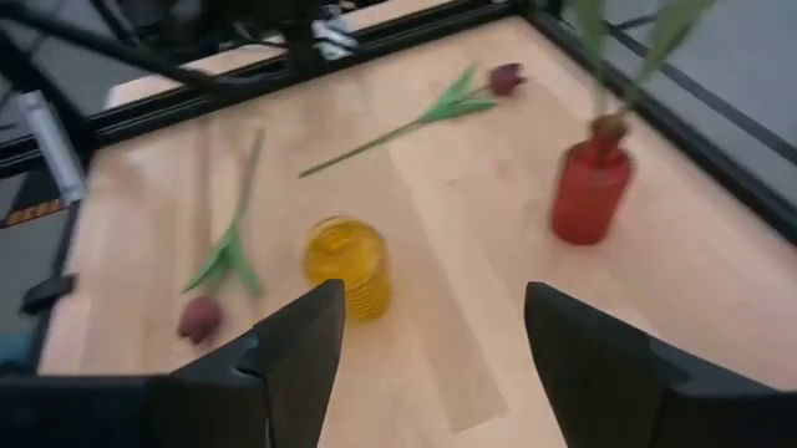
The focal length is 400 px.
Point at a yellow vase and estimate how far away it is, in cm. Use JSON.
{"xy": [349, 269], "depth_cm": 31.8}
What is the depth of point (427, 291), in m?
0.393
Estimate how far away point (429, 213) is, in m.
0.450
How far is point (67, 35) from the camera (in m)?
0.510
